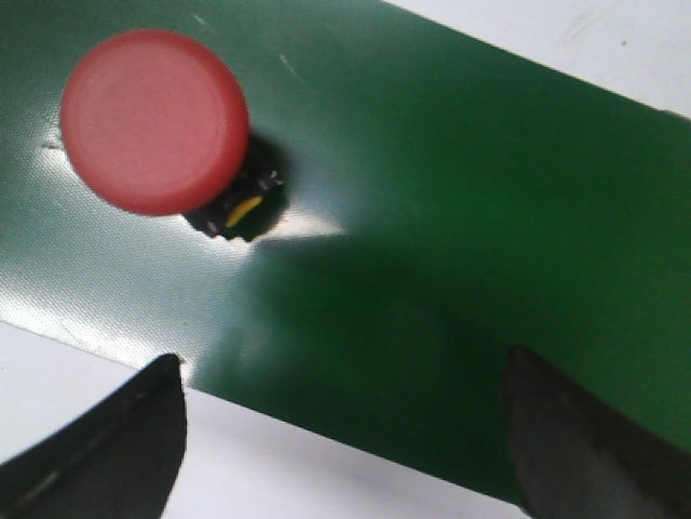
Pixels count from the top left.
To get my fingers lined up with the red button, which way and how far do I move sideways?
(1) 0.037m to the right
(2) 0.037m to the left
2
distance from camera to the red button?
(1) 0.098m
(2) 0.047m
1
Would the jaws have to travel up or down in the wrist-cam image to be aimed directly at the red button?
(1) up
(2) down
1
